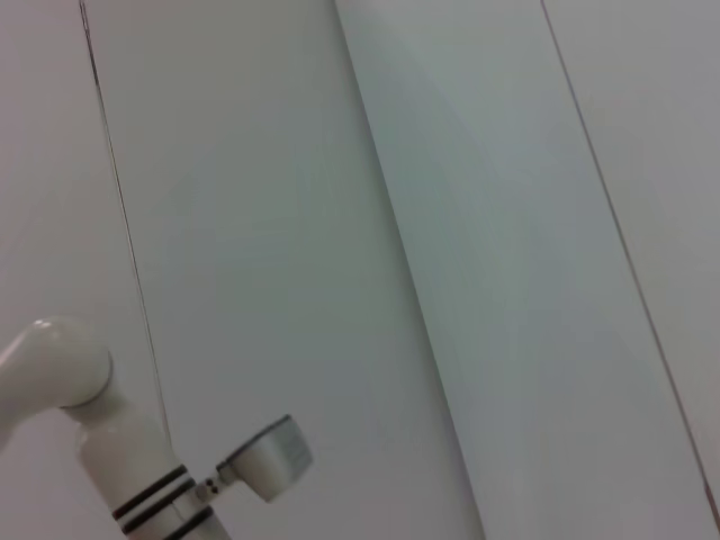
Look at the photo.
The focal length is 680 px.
**Based on this photo, what's the distance between point x=344, y=452 and point x=555, y=218 (mm)? Answer in a sentence.**
The segment joining point x=344, y=452 and point x=555, y=218 has a length of 416 mm.

**Under 1900 mm from the camera, point x=406, y=340? Write 1 for yes and 0 for no.**
1

**How far is point x=555, y=218 from where the picture was taken (mm)? Answer in a sentence.**
Measured from the camera, point x=555, y=218 is 817 mm away.

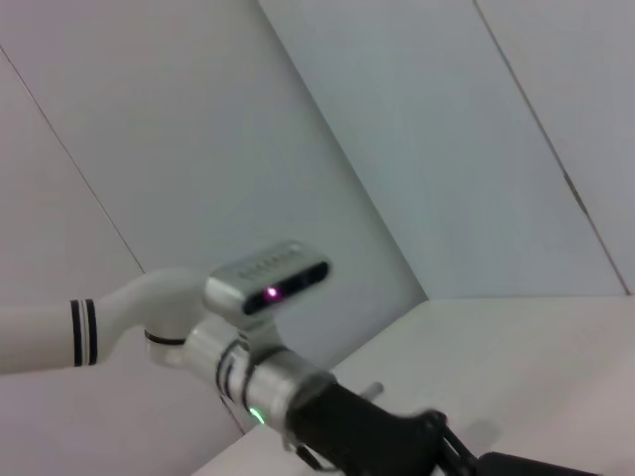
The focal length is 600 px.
**Based on this photo, what's the distance between point x=372, y=105 and point x=543, y=325 (mm)? Answer in a sentence.**
The segment joining point x=372, y=105 and point x=543, y=325 has a length of 407 mm.

**Under 500 mm from the camera, point x=372, y=105? Write 1 for yes and 0 for no.**
0

**How far is point x=591, y=48 from where the picture was taken (mm)? Answer in a sentence.**
Measured from the camera, point x=591, y=48 is 618 mm away.

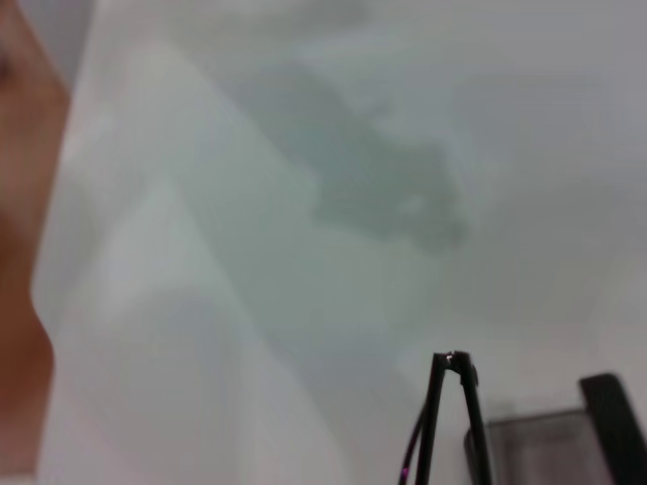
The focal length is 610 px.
**Based on this photo, what's the distance between point x=280, y=232 and point x=262, y=423 (mm)? Answer in a sentence.**
The segment joining point x=280, y=232 and point x=262, y=423 has a length of 140 mm.

**Under 160 mm from the camera, point x=262, y=423? Write 1 for yes and 0 for no.**
0

**How far is point x=156, y=313 from where the picture was taken (mm)? Answer in a sentence.**
Measured from the camera, point x=156, y=313 is 415 mm away.

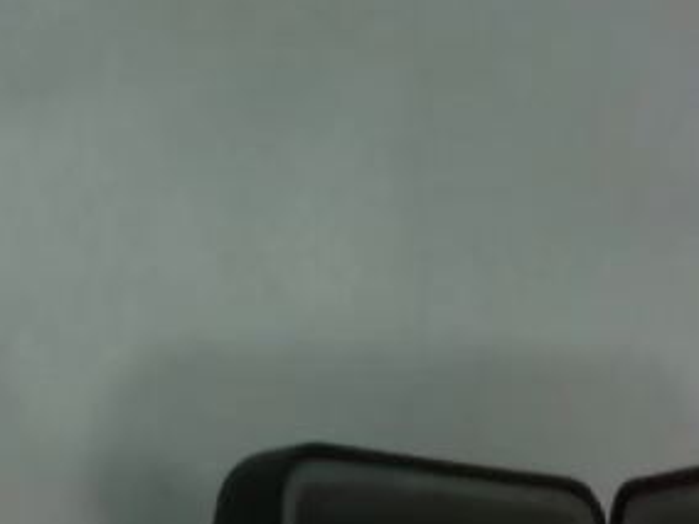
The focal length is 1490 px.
**Based on this photo, what's the distance between point x=530, y=131 and point x=449, y=237 (mm)? Answer in a sentence.**
The segment joining point x=530, y=131 and point x=449, y=237 has a length of 29 mm.

**Under 500 mm from the camera, point x=153, y=498? Write 1 for yes and 0 for no.**
1

**How far is point x=530, y=131 from where the picture was taken (mm)? Answer in a sentence.**
Measured from the camera, point x=530, y=131 is 284 mm away.

